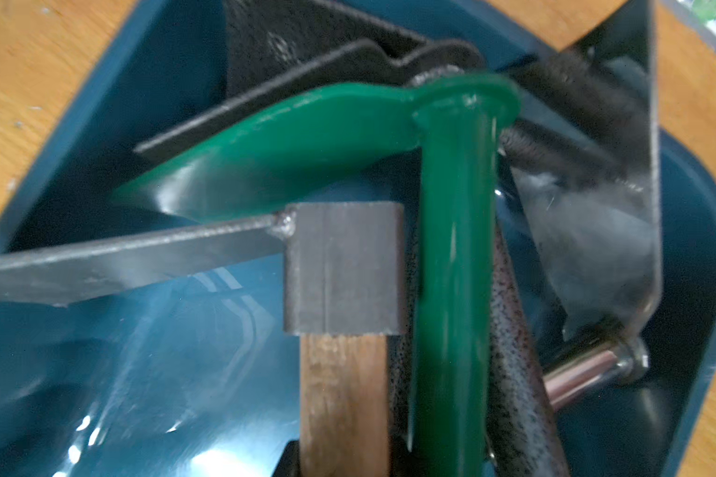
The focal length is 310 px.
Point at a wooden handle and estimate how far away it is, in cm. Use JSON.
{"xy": [343, 454], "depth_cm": 6.8}
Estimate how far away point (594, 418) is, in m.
0.147
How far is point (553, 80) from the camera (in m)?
0.125
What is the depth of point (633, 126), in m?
0.119
